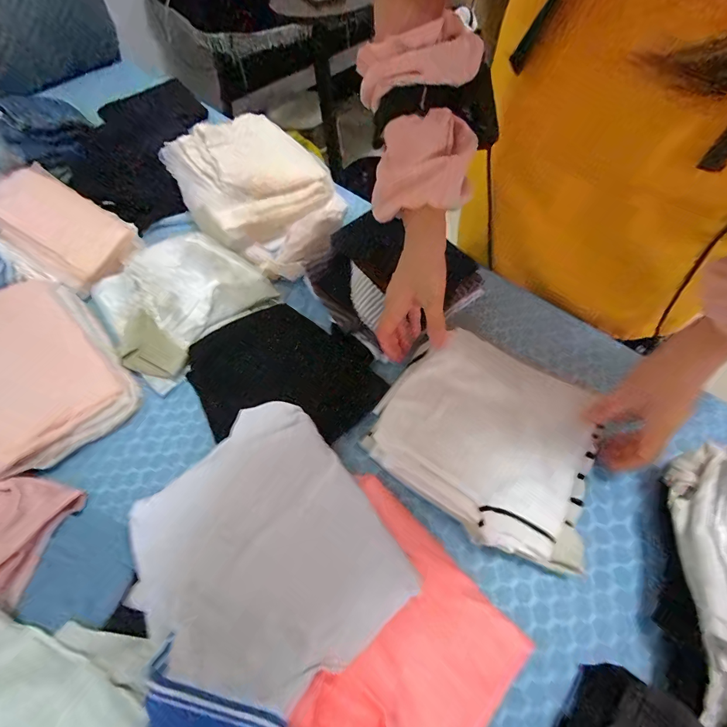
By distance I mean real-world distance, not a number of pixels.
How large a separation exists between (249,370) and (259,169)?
308 mm

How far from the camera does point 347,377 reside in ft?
1.654

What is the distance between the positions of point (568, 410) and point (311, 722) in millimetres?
371

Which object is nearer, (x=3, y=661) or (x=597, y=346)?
(x=3, y=661)

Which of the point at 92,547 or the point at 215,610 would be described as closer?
the point at 215,610

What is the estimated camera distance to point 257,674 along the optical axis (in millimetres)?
304

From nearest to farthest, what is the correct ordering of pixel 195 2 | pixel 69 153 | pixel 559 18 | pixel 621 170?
1. pixel 559 18
2. pixel 621 170
3. pixel 69 153
4. pixel 195 2

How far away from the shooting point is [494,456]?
0.377 meters

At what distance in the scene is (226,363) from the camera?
1.667 feet

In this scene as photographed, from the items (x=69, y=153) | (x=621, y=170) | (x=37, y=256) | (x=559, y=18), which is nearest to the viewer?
(x=559, y=18)

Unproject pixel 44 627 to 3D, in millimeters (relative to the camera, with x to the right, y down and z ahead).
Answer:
(-275, 227, 318)

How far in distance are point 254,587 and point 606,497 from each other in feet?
1.224

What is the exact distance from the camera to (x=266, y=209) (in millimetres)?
576

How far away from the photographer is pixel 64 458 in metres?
0.442

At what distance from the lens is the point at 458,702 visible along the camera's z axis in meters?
0.307

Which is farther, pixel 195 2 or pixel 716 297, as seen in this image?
pixel 195 2

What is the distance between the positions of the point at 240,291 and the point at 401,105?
0.326 m

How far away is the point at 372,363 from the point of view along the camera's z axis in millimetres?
499

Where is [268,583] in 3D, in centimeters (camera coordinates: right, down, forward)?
(-9.0, 20.7, 34.7)

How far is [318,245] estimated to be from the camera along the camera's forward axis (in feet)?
1.931

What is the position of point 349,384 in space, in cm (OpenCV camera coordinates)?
(-1.9, 2.8, 50.1)

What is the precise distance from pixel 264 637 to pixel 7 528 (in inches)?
10.61

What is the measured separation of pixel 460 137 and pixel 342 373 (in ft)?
0.989
